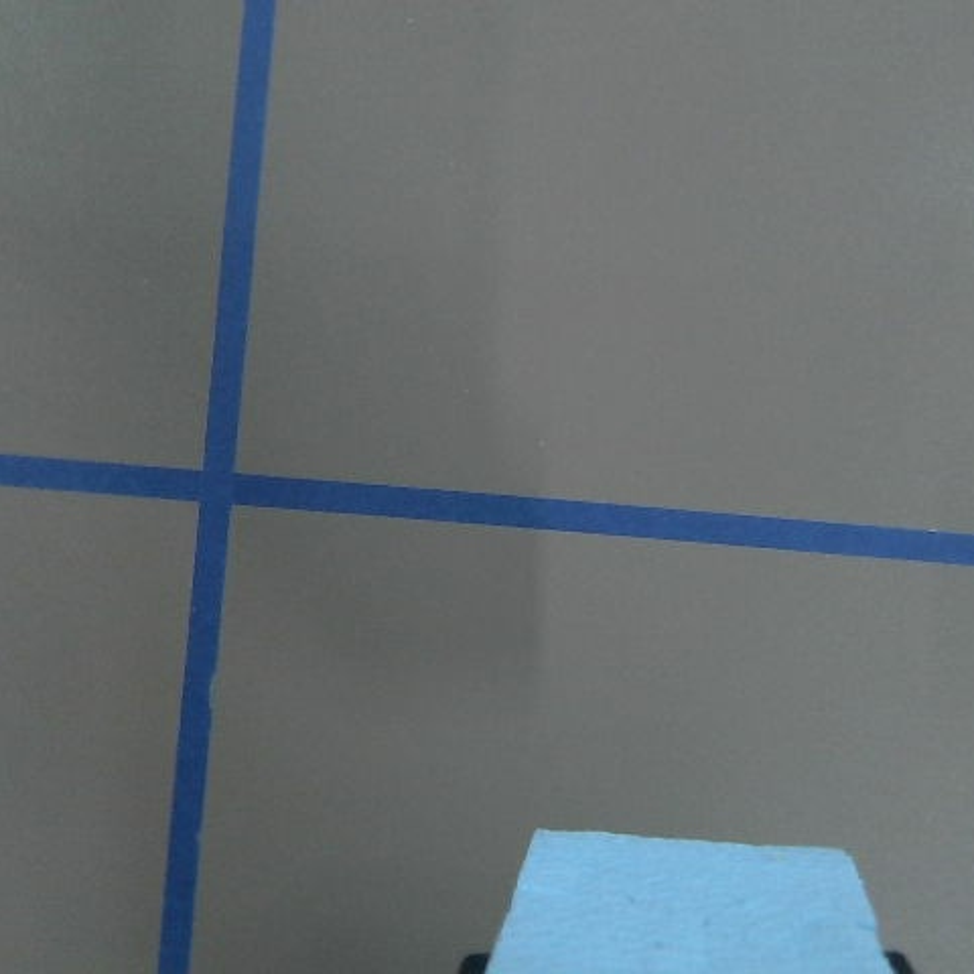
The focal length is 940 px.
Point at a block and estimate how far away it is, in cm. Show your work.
Position in the image: (603, 903)
Edge pixels: (512, 901), (867, 901)
Apparent span = 867 - 512 = 355 px
Real span: about 5.5 cm
Distance = focal length * real span / apparent span = 940 * 5.5 / 355 = 14.6 cm
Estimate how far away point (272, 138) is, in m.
0.301
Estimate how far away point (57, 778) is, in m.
0.299
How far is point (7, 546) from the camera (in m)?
0.299
